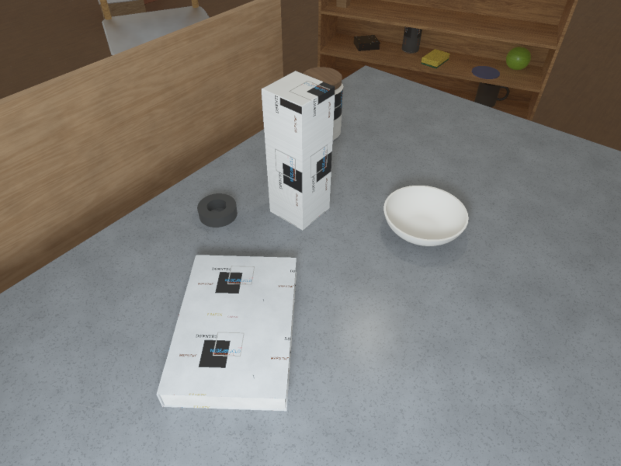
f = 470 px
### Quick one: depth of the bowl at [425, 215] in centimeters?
Around 76.1 centimeters.

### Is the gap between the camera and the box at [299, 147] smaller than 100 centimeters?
Yes.

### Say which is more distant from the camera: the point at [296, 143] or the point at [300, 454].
The point at [296, 143].

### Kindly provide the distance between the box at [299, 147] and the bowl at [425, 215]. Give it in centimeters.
Around 25.5 centimeters.

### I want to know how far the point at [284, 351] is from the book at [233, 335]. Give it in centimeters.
Around 6.6 centimeters.

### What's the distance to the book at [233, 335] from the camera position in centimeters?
Around 56.4 centimeters.

